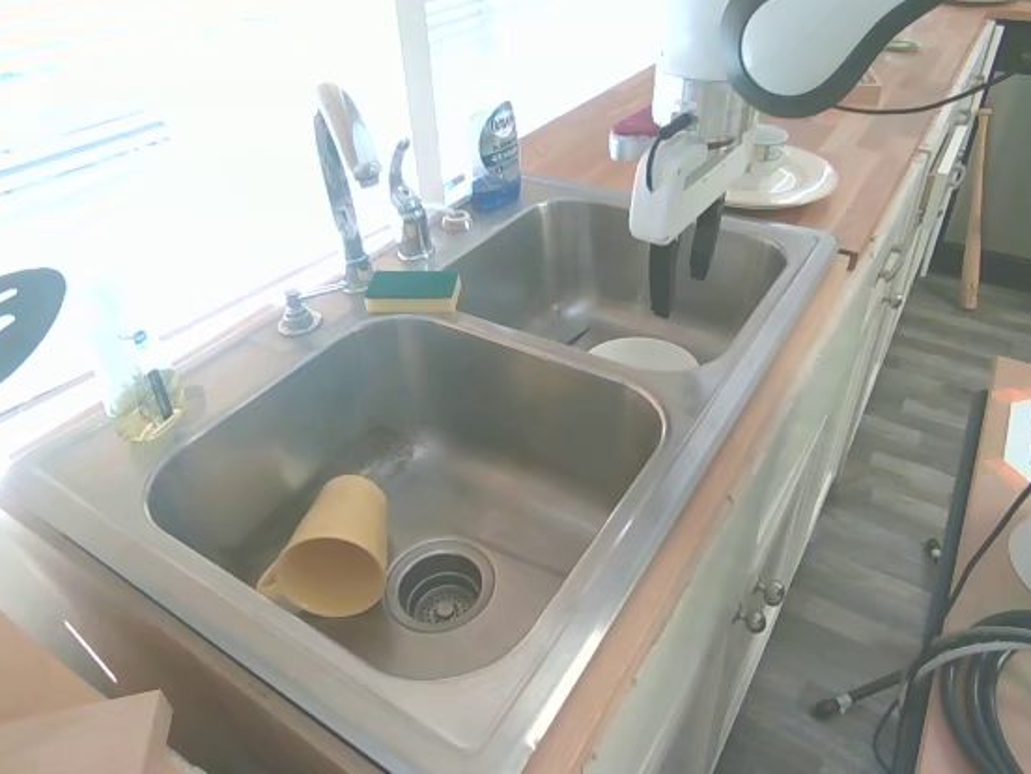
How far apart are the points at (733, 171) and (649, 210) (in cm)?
15.3
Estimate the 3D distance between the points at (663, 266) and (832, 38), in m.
0.261
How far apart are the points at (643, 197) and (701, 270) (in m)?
0.189
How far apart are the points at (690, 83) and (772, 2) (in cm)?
13.9
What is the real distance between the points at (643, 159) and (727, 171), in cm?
13.6
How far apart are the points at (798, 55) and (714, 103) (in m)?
0.134
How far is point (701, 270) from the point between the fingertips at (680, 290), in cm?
4.1
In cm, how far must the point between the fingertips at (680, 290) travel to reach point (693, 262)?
4.3
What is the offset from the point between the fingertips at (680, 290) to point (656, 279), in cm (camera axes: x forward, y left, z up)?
-5.5, 3.3, 0.8
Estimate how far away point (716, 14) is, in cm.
56.9
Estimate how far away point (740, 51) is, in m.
0.493
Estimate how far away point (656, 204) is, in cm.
60.7
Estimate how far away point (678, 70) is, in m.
0.604
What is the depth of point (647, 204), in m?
0.612
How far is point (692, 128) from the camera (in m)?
0.619
